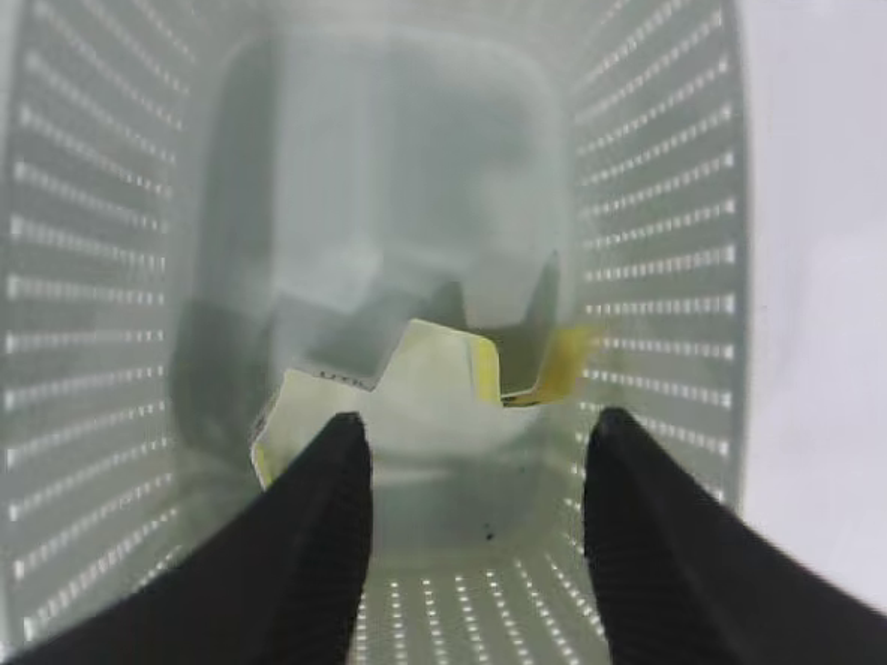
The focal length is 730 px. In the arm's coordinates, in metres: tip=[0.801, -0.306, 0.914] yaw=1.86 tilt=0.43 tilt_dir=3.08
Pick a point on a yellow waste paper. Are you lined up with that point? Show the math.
Yellow waste paper: at (436, 373)
Spot straight below the gripper: (410, 343)
Error right in the image ≈ 0.009 m
Error up in the image ≈ -0.010 m
Image right, in the arm's axes = (cos(yaw), sin(yaw)) = (cos(1.86), sin(1.86)) = (-0.285, 0.958)
Image up, in the arm's axes = (-sin(yaw), cos(yaw)) = (-0.958, -0.285)
Move = error right × image right + error up × image up = 0.009 × (-0.285, 0.958) + (-0.010) × (-0.958, -0.285) = (0.007, 0.011) m
Goal = tip + move = (0.801, -0.306) + (0.007, 0.011) = (0.808, -0.295) m
Distance to move = √(0.007² + 0.011²) = 0.013 m
Lined up (within 0.02 m)? 0.013 < 0.02, so yes
